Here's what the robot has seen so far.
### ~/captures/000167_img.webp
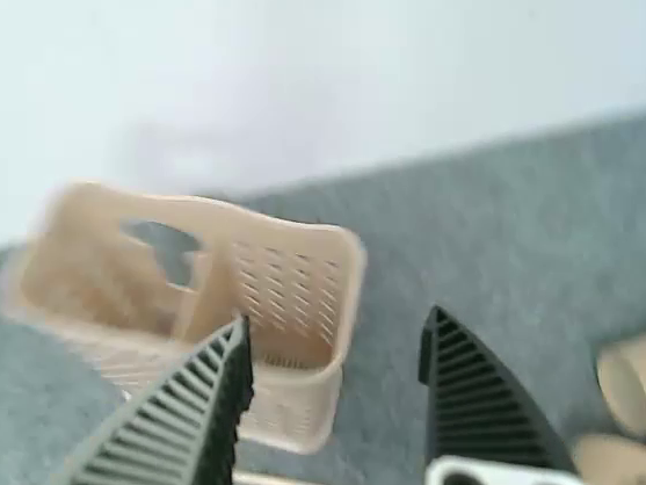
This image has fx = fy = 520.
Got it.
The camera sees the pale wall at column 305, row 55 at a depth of thirty-seven centimetres.
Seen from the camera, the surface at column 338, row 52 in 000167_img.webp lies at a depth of thirty-seven centimetres.
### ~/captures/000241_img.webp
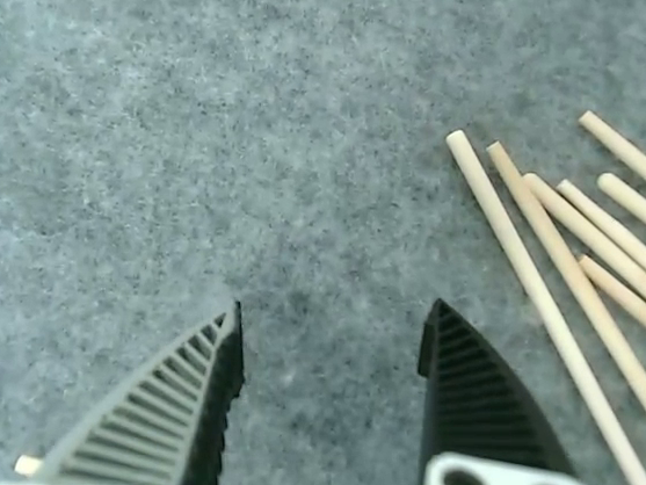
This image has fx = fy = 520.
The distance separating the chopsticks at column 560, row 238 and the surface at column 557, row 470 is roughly ten centimetres.
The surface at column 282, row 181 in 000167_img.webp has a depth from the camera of forty-seven centimetres.
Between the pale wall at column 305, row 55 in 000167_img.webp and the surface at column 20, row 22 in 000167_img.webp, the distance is eighteen centimetres.
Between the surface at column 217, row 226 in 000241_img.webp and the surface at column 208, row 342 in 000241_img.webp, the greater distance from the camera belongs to the surface at column 217, row 226 in 000241_img.webp.
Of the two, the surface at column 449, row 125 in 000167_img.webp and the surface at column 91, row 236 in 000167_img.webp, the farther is the surface at column 449, row 125 in 000167_img.webp.
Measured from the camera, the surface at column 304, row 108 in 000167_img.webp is forty-one centimetres away.
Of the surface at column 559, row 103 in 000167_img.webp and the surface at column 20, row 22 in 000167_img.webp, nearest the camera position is the surface at column 20, row 22 in 000167_img.webp.
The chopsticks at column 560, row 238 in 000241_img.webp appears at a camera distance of sixteen centimetres.
